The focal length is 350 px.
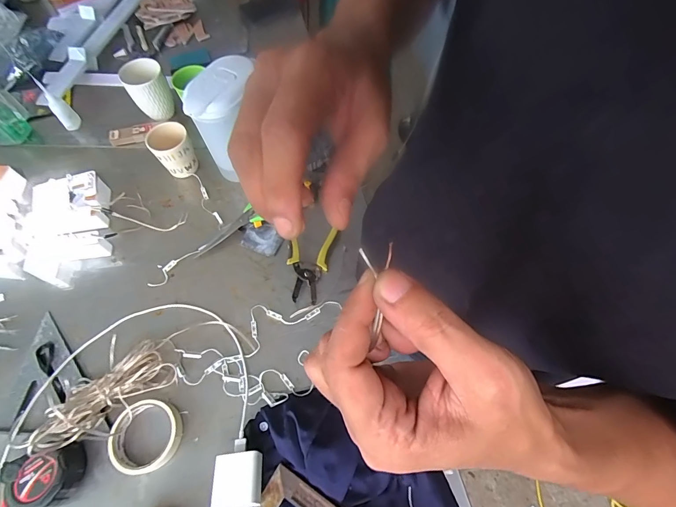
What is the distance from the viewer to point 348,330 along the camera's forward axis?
0.152 meters

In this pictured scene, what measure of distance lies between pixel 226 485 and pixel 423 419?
40.0cm

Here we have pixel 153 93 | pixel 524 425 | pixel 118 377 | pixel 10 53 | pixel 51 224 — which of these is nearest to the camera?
pixel 524 425

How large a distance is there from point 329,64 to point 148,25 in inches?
40.76

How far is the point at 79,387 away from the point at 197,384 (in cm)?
17.0

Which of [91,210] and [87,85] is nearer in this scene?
[91,210]

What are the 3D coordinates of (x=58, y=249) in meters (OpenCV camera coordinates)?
(-0.495, -0.007, 0.626)

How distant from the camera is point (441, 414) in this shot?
0.495 feet

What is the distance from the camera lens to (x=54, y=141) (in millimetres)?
771

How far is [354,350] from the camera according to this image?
151mm

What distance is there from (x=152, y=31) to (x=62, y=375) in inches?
33.50

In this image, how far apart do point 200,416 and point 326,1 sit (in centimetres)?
145.0

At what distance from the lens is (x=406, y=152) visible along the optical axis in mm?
299

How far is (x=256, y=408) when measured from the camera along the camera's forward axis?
0.508 m

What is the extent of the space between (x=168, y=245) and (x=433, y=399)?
60.6 cm

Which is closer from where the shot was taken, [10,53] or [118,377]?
[118,377]

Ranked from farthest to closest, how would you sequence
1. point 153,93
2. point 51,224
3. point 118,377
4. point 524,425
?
point 153,93 > point 51,224 > point 118,377 > point 524,425

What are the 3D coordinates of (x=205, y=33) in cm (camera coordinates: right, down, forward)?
(-34.4, -57.1, 91.6)

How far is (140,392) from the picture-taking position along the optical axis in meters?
0.508

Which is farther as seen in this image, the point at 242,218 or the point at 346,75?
the point at 242,218

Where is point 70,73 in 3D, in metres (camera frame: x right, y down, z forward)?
(-0.639, -0.429, 0.843)

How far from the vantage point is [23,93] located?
32.28 inches

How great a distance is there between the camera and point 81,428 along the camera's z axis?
1.564 ft
